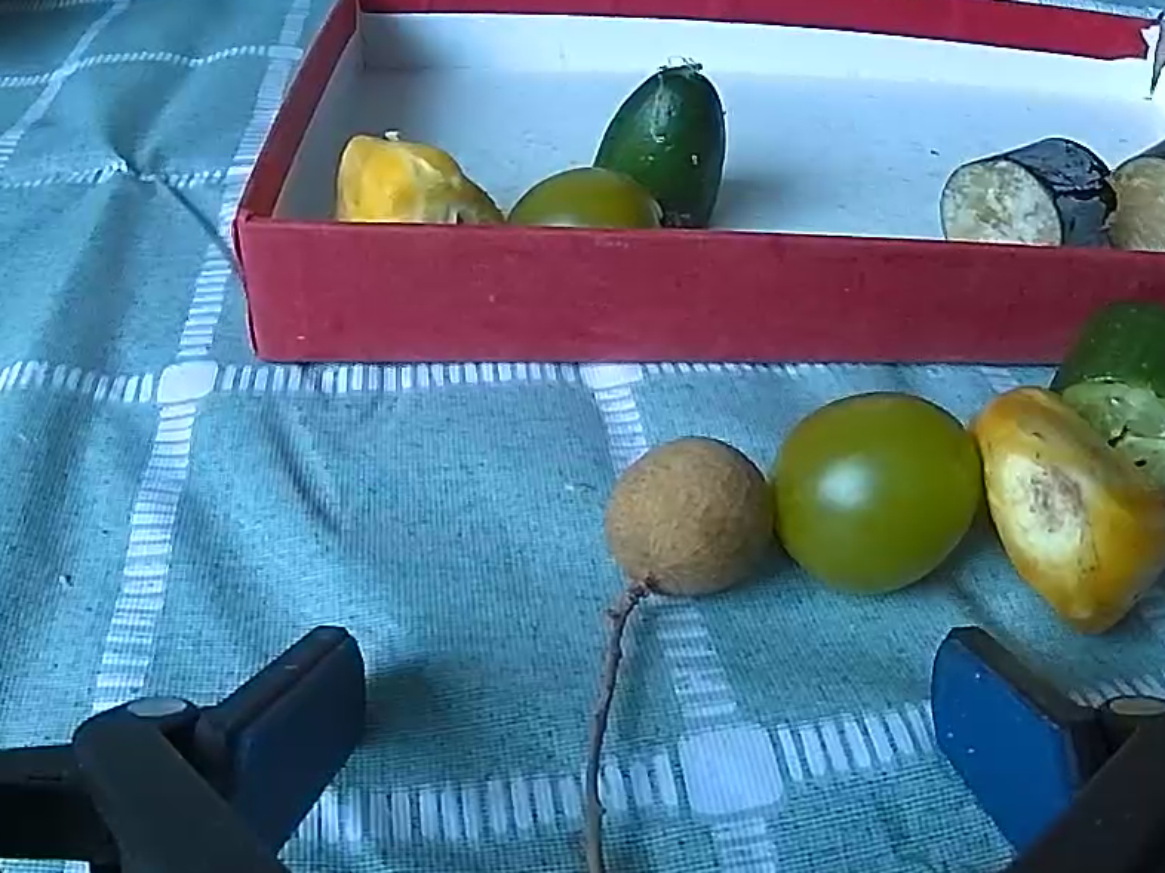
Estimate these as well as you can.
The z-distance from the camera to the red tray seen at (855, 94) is 37.3 centimeters.
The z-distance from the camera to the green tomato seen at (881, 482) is 17.1 centimeters.
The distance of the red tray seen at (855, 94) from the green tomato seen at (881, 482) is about 23.6 centimeters.
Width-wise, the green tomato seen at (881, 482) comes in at 3.4 centimeters.
